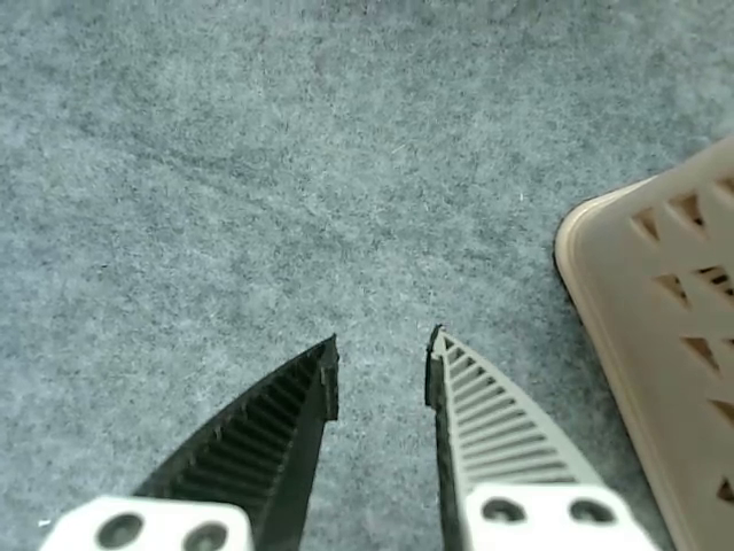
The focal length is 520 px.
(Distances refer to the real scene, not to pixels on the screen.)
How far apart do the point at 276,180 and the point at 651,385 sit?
0.13 metres

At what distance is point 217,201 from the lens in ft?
0.56

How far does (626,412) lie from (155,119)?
177 millimetres

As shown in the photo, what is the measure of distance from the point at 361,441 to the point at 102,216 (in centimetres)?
11.1

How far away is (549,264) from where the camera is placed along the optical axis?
16.9cm

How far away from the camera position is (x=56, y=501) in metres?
0.16

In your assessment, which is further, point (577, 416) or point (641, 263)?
point (577, 416)

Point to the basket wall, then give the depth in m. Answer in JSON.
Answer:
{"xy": [654, 346], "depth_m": 0.136}

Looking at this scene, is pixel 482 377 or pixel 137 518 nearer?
pixel 137 518

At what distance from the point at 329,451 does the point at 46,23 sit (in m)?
0.17

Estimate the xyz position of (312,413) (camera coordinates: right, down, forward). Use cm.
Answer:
(-1.2, 3.1, 11.6)

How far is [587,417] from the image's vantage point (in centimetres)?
16.4

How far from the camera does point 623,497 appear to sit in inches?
6.37

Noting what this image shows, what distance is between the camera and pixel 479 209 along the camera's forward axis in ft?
0.56

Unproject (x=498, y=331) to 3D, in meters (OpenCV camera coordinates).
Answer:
(0.042, 0.018, 0.166)

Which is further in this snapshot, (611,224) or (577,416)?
(577,416)

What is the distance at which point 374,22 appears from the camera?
0.584ft

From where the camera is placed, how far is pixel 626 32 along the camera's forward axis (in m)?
0.18
